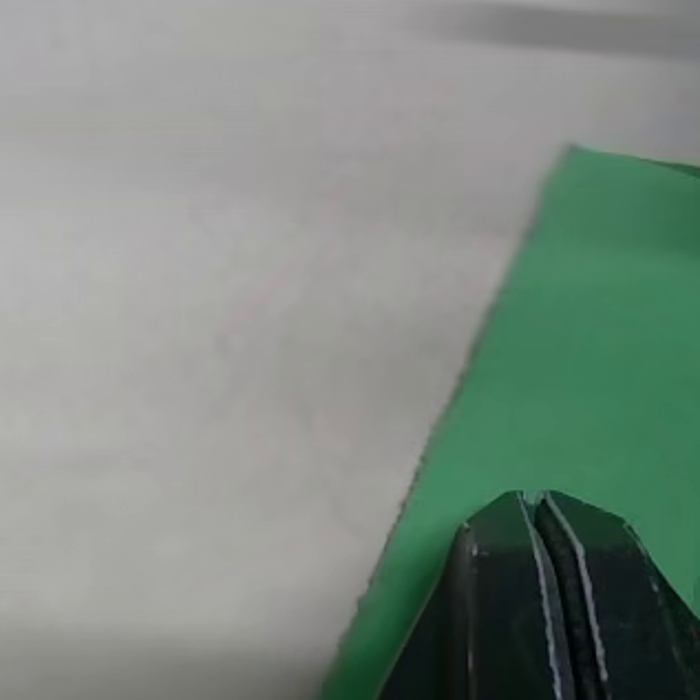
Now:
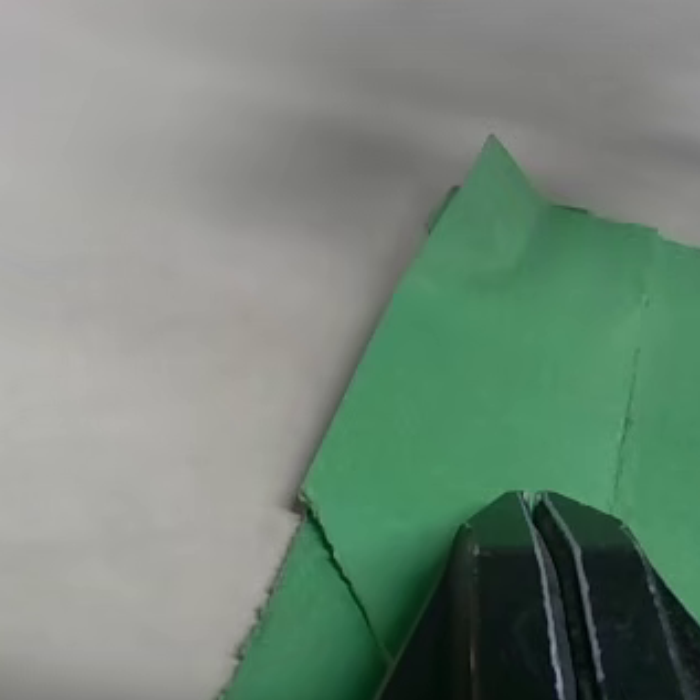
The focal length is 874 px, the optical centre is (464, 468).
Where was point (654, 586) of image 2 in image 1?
on the gripper
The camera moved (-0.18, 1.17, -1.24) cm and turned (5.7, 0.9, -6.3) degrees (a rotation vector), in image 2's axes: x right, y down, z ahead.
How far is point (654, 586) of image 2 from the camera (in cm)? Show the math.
In image 1: it moves with the camera, so can't triangulate
Depth by eye ≈ 7.5 cm
